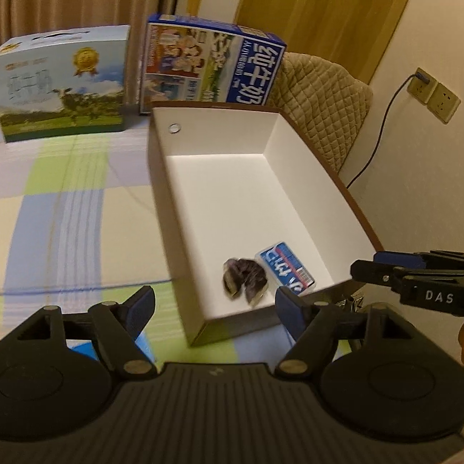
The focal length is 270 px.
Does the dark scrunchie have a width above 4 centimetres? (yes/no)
Yes.
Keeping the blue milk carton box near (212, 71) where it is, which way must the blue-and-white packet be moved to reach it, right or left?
left
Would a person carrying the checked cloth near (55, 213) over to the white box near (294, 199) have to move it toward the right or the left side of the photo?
right
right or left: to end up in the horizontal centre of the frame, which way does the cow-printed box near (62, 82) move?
right
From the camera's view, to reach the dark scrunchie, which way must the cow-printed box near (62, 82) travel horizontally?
right
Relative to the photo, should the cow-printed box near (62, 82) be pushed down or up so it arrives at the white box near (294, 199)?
down
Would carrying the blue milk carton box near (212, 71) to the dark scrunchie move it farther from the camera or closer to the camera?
closer
